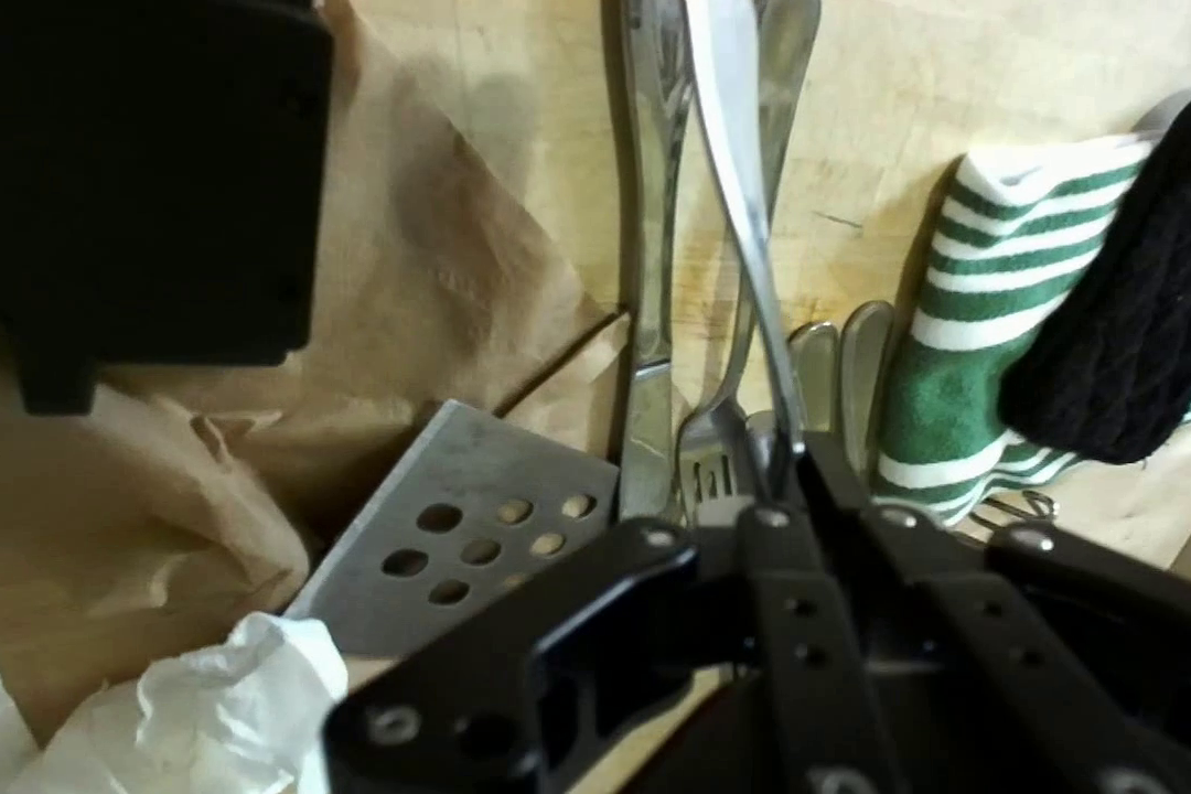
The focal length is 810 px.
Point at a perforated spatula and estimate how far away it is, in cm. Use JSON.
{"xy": [499, 530], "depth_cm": 25.3}
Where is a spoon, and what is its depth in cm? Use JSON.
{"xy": [743, 199], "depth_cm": 14.7}
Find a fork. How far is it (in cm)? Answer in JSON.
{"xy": [715, 447], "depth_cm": 29.2}
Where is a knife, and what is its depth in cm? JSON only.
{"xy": [652, 288], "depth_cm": 24.0}
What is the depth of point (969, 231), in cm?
28.2
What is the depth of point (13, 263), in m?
0.129
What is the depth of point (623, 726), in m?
0.115
